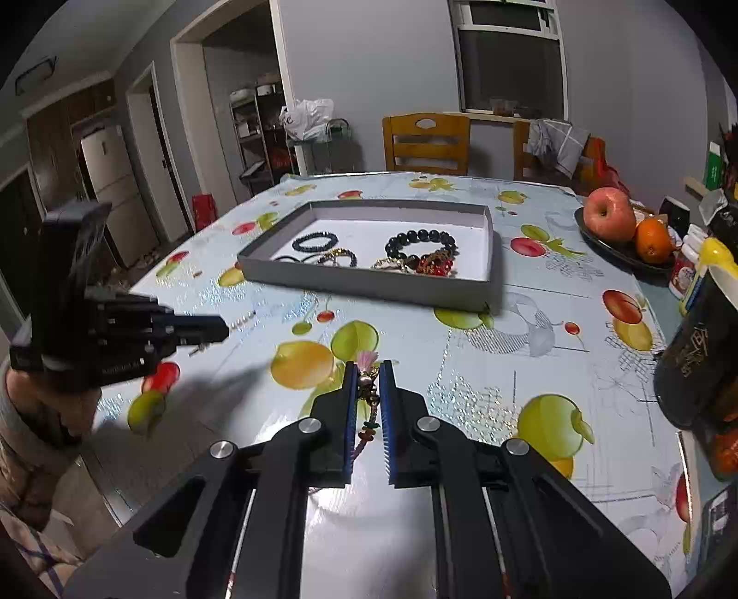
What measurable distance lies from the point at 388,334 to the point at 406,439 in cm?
17.2

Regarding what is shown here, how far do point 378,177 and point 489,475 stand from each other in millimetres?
706

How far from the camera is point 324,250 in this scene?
0.38 meters

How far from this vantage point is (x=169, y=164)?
8.135ft

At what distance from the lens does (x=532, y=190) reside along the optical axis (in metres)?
0.51

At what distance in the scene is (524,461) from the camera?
0.06 m

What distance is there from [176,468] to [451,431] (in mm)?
208

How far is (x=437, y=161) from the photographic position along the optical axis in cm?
118.0

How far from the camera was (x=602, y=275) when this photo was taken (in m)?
0.27

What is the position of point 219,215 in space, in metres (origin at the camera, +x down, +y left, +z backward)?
(-0.812, 1.366, -2.316)

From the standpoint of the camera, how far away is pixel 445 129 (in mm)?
1047

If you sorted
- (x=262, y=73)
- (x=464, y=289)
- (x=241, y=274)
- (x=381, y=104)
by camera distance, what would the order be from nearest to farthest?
1. (x=464, y=289)
2. (x=241, y=274)
3. (x=381, y=104)
4. (x=262, y=73)

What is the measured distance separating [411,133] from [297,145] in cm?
56.3

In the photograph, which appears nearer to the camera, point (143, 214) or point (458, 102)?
point (458, 102)

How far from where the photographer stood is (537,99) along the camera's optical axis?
35.72 inches

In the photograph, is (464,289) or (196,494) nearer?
(196,494)

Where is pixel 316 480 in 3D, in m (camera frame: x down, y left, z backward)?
(0.049, 0.013, -0.066)
